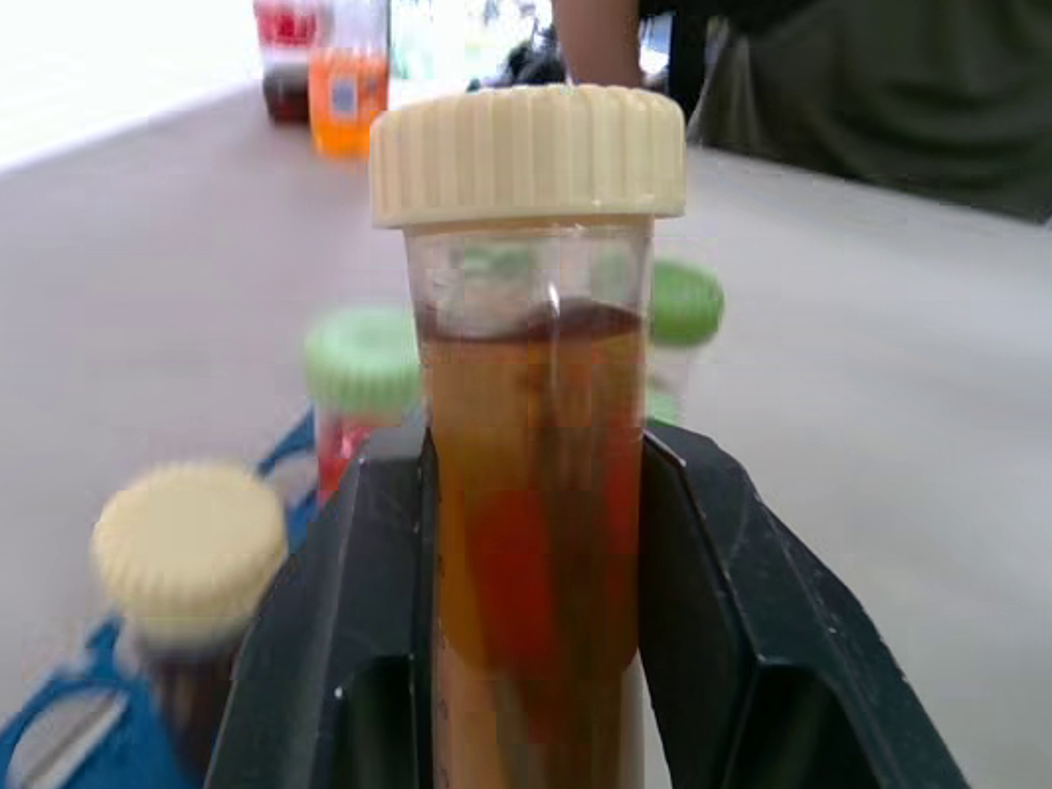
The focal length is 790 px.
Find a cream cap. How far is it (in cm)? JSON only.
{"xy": [525, 153], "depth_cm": 7.1}
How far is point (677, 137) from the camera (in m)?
0.08
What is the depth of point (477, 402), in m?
0.08
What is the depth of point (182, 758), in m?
0.18
